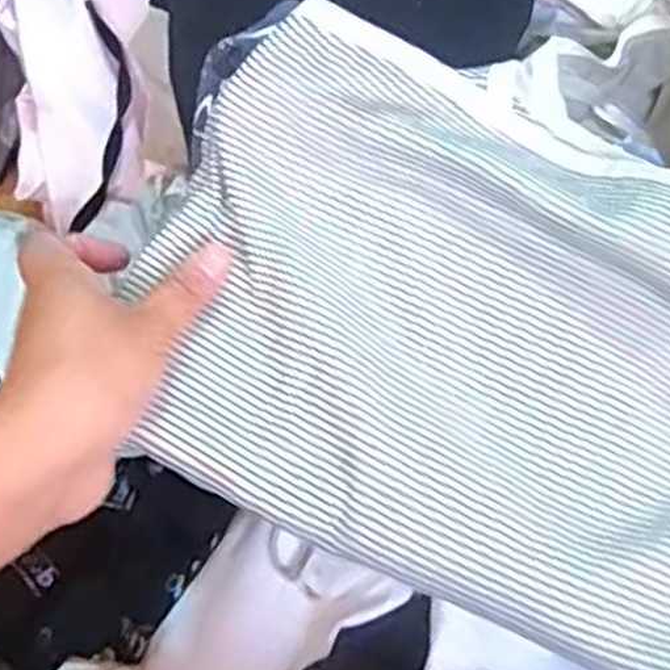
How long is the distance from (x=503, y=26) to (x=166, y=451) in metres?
0.339

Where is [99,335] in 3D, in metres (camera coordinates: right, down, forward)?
(-0.086, 0.000, 0.376)

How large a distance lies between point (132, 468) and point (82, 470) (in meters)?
0.179

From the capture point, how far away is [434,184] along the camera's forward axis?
423mm

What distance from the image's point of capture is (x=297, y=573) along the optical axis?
1.650ft

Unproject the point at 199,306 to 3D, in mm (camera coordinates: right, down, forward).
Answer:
(-55, -12, 413)

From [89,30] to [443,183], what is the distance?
0.339 meters

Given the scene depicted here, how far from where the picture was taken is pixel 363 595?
1.617 ft

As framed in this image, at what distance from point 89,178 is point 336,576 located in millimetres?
295

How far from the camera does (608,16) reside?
60.6 centimetres

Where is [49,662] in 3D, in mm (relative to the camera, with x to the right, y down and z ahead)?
(-144, 166, 541)

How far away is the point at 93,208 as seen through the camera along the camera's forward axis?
0.626 m

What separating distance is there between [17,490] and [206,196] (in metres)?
0.151

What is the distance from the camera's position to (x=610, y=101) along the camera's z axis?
58.8cm

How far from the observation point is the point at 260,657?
49.3 cm

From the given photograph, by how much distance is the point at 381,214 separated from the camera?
1.395 feet

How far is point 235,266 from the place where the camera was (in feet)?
1.389

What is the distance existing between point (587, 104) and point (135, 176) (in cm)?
28.1
